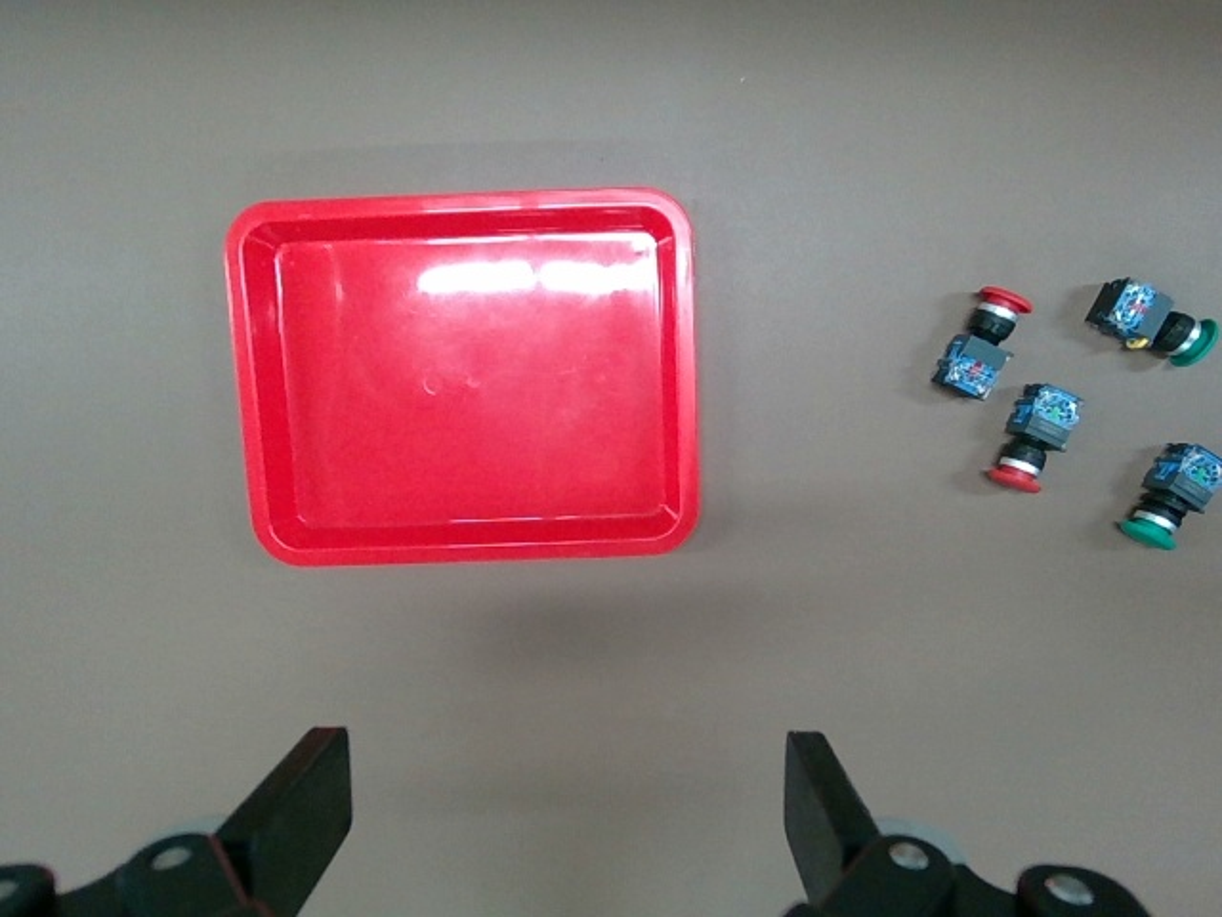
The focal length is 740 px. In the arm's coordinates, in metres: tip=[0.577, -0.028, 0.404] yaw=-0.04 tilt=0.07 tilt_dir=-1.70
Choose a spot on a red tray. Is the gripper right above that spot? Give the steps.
Red tray: pixel (459, 373)
Where the gripper would land: (607, 461)
Offset right in the image ≈ -0.110 m
Offset up in the image ≈ 0.070 m
Image right, in the arm's axes = (cos(yaw), sin(yaw)) = (cos(-0.04), sin(-0.04)) = (0.999, -0.040)
Image up, in the arm's axes = (-sin(yaw), cos(yaw)) = (0.040, 0.999)
Move = offset right * image right + offset up * image up = -0.110 * (0.999, -0.040) + 0.070 * (0.040, 0.999) = (-0.107, 0.074) m
Goal = tip + move = (0.577, -0.028) + (-0.107, 0.074) = (0.470, 0.046) m
Length of the move = sqrt((-0.107)^2 + 0.074^2) = 0.130 m
Lined up (within 0.02 m)? 0.130 >= 0.02, so no
